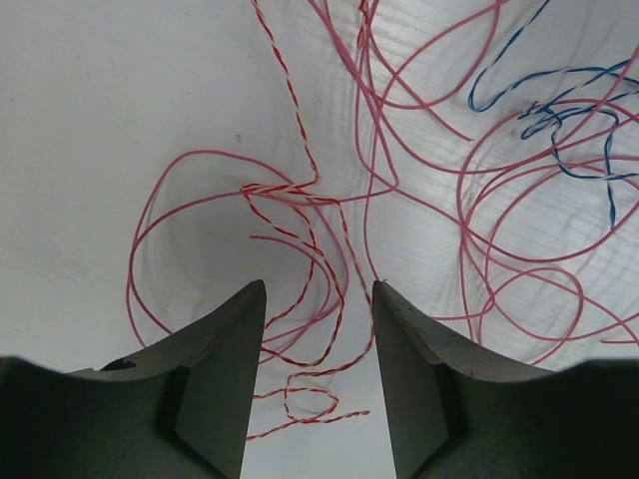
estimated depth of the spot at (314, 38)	14 cm.
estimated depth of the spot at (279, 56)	15 cm.
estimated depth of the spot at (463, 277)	18 cm.
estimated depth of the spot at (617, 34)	14 cm.
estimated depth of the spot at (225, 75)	15 cm.
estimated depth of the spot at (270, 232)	17 cm.
